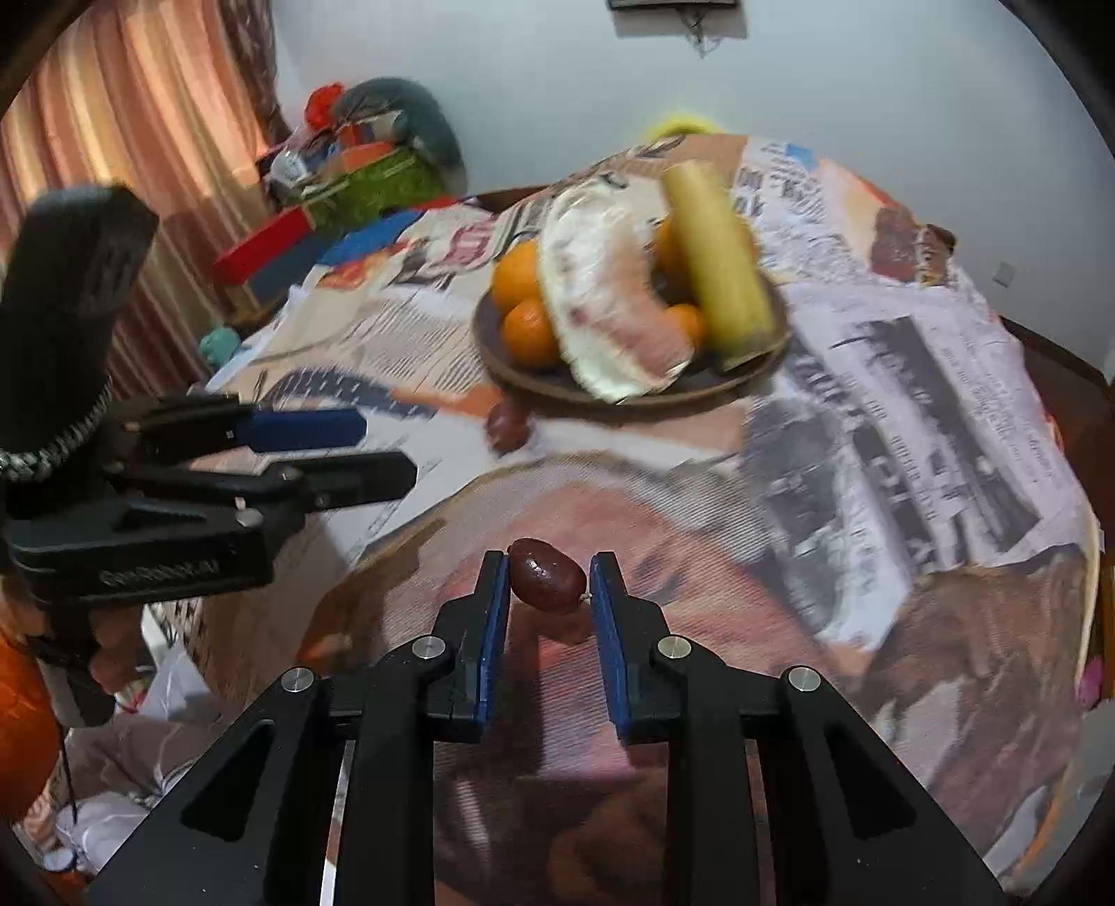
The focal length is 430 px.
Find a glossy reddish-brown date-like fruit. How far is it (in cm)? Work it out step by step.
Location: (548, 580)
Opposite edges: (510, 560), (581, 595)
Apparent span = √((581 − 510)² + (595 − 560)²) = 79 px
Physical span ≈ 2.3 cm
Depth = focal length × physical span / apparent span = 430 × 2.3 / 79 = 12.5 cm
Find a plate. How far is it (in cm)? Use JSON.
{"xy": [702, 382], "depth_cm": 19.6}
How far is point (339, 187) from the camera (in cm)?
120.6
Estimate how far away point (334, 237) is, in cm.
139.9
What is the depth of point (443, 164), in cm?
139.4
